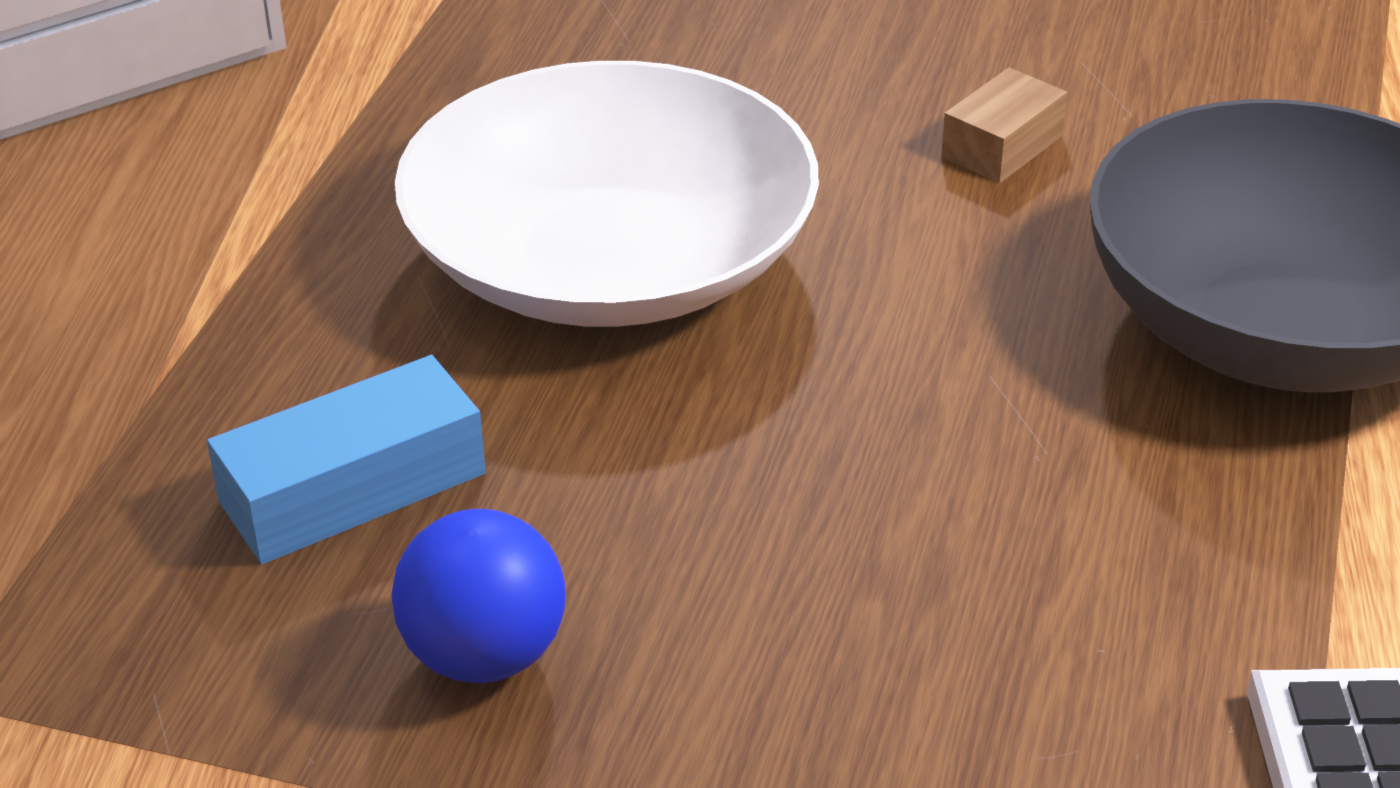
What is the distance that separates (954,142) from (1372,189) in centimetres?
17.5

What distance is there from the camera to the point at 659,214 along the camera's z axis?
36.60 inches

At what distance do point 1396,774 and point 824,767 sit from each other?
0.177 metres

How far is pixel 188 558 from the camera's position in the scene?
779 millimetres

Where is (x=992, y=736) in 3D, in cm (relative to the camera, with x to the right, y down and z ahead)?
(9.5, 11.1, 71.5)

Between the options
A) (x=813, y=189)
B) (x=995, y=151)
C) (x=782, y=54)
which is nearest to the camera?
(x=813, y=189)

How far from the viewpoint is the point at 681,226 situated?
92.3 cm

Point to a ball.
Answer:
[478,596]

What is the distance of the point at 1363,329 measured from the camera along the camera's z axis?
0.868m

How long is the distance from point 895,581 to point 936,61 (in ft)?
1.125

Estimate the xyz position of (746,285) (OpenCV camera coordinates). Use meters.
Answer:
(0.019, -0.044, 0.899)

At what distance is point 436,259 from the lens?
85.0cm

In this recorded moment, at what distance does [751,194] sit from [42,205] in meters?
1.679

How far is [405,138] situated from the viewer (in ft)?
3.220

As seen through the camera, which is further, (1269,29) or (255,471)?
(1269,29)

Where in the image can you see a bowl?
(1260, 239)

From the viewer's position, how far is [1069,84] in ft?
3.323

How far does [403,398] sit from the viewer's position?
0.798m

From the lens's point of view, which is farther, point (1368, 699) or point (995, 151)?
point (995, 151)
